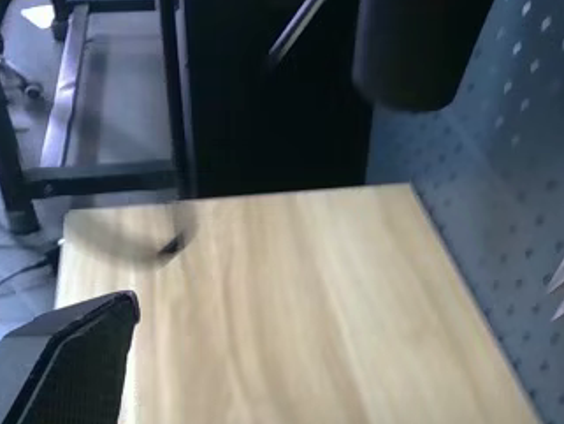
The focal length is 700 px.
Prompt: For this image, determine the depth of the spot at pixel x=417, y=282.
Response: roughly 49.9cm

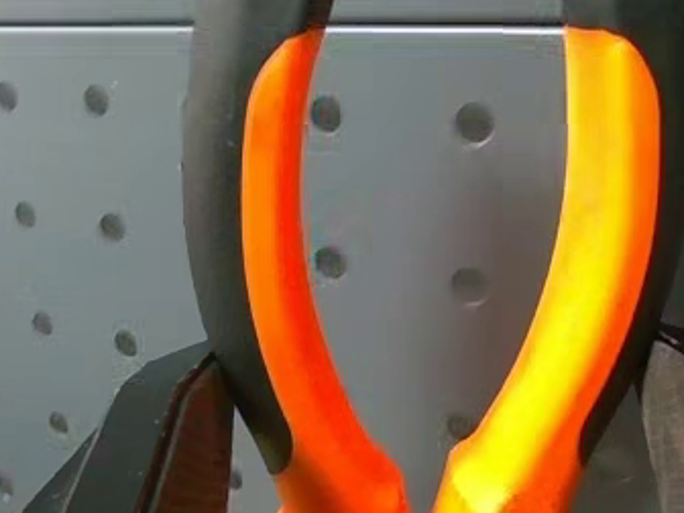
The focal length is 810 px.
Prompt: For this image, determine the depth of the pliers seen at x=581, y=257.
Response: roughly 8.4cm

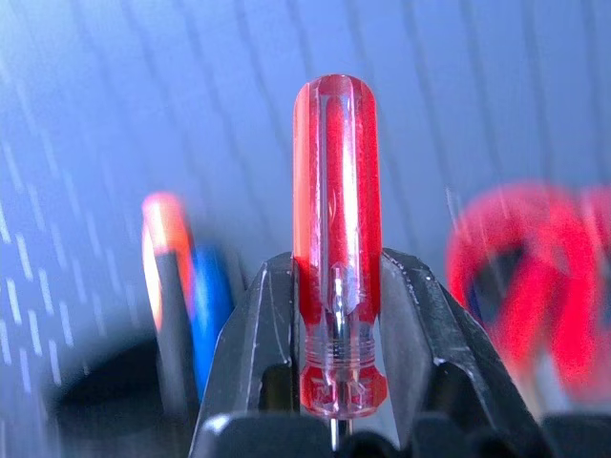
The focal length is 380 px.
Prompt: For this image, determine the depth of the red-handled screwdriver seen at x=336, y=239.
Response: roughly 9.6cm

